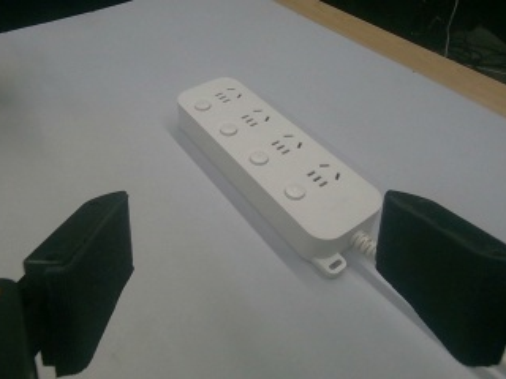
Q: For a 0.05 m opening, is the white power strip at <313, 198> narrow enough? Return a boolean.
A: False
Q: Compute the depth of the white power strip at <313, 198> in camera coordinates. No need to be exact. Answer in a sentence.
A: The camera depth at the white power strip at <313, 198> is 0.24 m.
